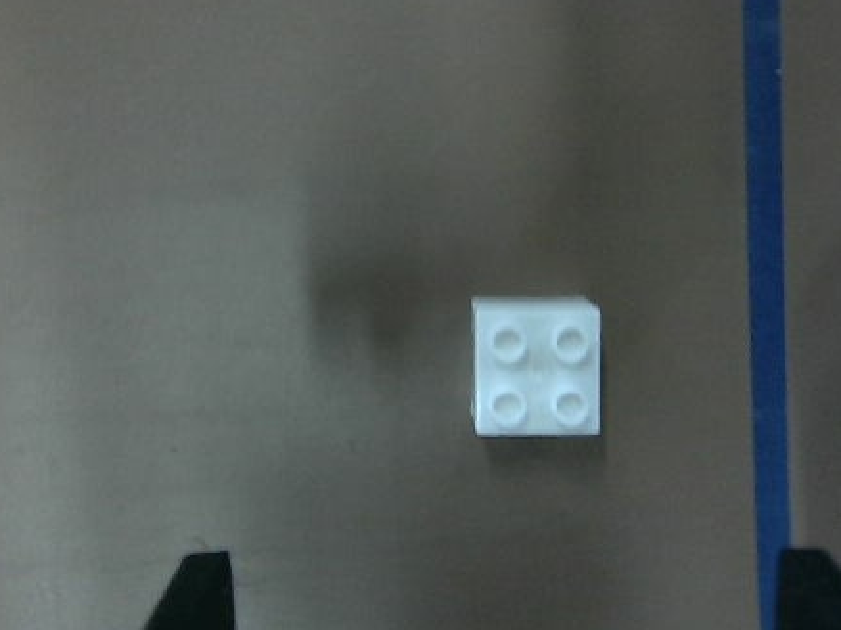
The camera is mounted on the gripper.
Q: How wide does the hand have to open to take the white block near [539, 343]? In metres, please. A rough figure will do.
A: It measures about 0.03m.
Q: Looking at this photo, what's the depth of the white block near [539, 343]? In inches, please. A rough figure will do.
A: It's about 9in away.
